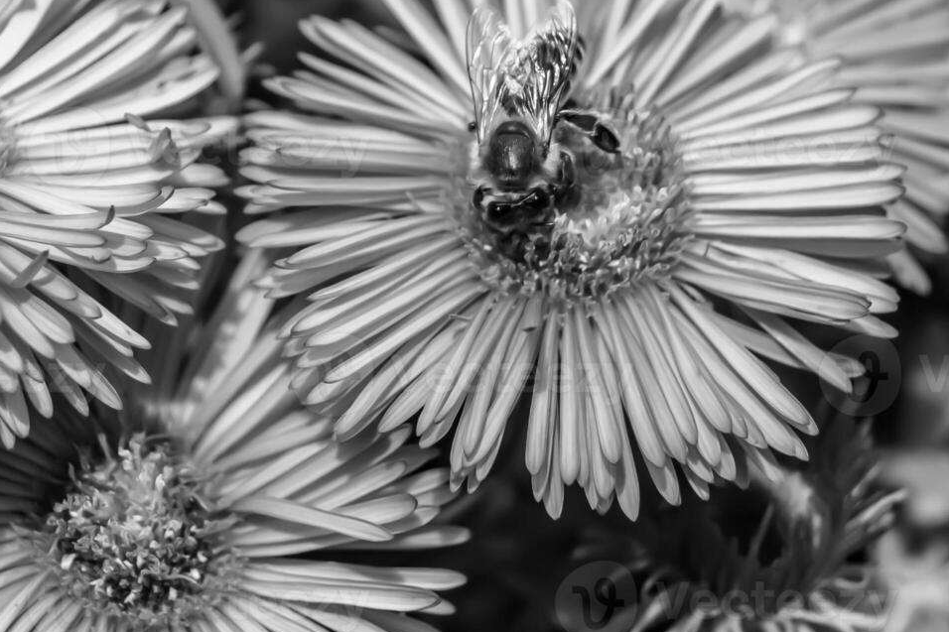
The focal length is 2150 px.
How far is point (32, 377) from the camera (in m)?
0.113
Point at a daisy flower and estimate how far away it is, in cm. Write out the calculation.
Pixel: (608, 242)
Edge pixels: (245, 172), (893, 295)
Size in the image = sqrt((893 - 245)^2 + (295 - 172)^2) = 660 px
True size: about 3.8 cm
Distance = focal length * true size / size in the image = 2150 * 3.8 / 660 = 12.4 cm
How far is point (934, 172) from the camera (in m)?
0.139
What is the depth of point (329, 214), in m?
0.124
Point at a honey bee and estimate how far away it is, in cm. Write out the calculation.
Pixel: (525, 119)
Edge pixels: (525, 230), (555, 9)
Size in the image = sqrt((555 - 525)^2 + (230 - 9)^2) = 223 px
True size: about 1.3 cm
Distance = focal length * true size / size in the image = 2150 * 1.3 / 223 = 12.5 cm
